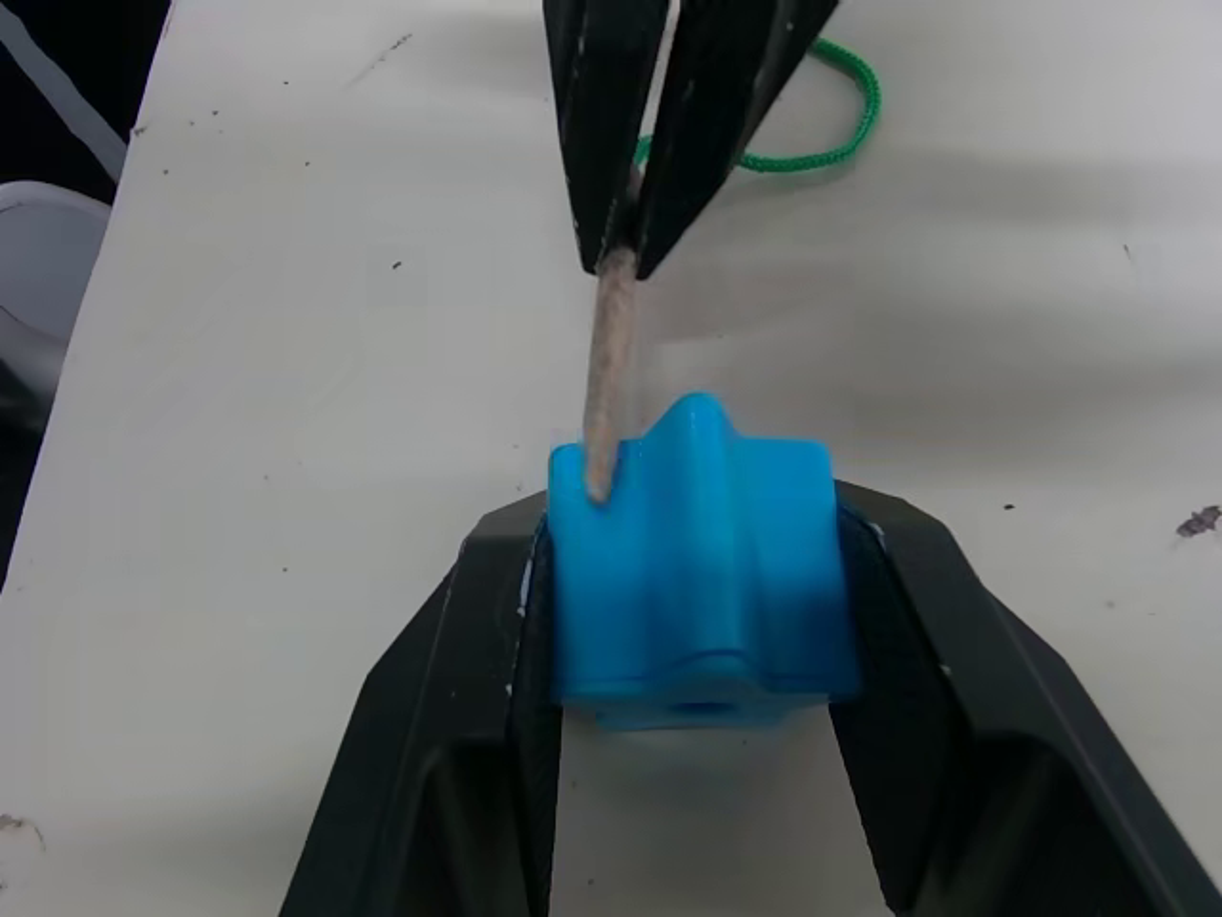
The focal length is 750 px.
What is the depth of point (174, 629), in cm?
9.8
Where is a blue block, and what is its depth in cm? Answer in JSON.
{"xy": [701, 602], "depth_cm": 6.9}
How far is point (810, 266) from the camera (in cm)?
11.9
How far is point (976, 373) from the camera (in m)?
0.11
